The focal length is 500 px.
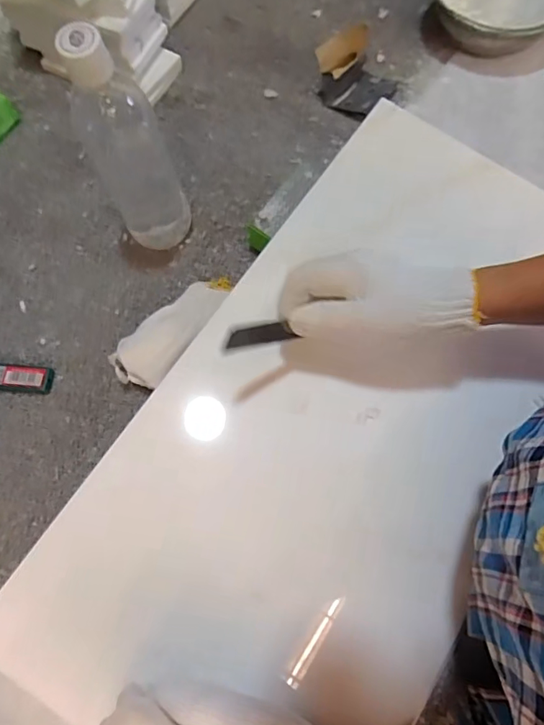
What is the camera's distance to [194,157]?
592mm

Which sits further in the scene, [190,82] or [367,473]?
[190,82]

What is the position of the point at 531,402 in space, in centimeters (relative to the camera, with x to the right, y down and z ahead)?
(22.5, 3.9, 42.5)

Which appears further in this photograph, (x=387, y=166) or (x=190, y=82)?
(x=190, y=82)

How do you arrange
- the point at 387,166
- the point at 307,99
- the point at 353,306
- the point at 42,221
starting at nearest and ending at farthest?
the point at 353,306 → the point at 387,166 → the point at 42,221 → the point at 307,99

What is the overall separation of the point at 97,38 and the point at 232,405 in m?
0.267

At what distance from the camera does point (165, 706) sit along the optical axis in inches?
11.29

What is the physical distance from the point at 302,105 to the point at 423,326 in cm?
37.9

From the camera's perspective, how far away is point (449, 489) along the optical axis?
397mm

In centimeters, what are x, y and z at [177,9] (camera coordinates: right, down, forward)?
(-11.6, -43.1, 67.3)

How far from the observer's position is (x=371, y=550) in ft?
1.244

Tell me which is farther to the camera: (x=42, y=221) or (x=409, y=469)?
(x=42, y=221)

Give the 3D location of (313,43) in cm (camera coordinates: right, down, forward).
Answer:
(5.3, -39.2, 67.0)

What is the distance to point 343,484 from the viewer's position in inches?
15.55

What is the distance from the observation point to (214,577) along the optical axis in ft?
1.196

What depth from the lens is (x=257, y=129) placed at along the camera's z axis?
0.601 metres

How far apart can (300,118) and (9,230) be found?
347mm

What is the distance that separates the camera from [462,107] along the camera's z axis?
1.926ft

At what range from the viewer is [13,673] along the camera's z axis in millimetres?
330

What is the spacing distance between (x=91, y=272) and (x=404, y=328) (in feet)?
1.100

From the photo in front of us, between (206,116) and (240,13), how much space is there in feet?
0.581

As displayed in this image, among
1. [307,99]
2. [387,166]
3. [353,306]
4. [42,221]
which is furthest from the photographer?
[307,99]

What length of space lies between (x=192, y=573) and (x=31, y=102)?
1.929 feet
